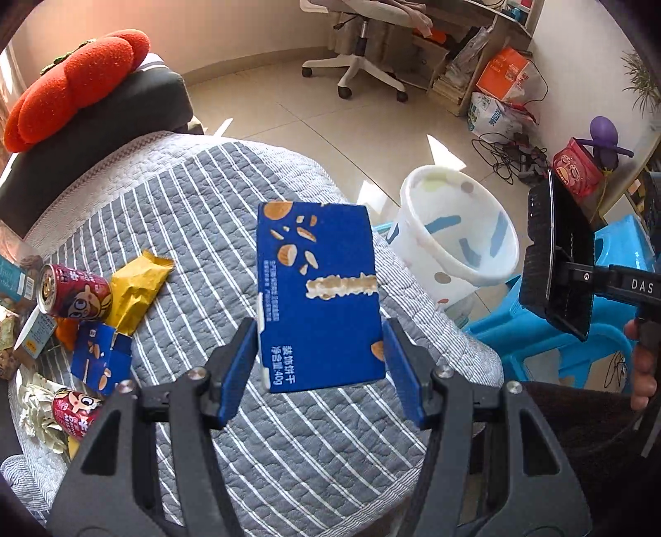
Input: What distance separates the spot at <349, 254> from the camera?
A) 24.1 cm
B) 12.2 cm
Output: B) 12.2 cm
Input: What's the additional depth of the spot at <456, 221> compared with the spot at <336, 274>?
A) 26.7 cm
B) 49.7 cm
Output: A) 26.7 cm
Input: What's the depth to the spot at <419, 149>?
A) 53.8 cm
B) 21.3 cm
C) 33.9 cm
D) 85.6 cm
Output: D) 85.6 cm
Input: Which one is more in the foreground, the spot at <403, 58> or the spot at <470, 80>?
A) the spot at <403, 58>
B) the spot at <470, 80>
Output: B) the spot at <470, 80>
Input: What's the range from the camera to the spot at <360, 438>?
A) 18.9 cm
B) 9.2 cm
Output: A) 18.9 cm
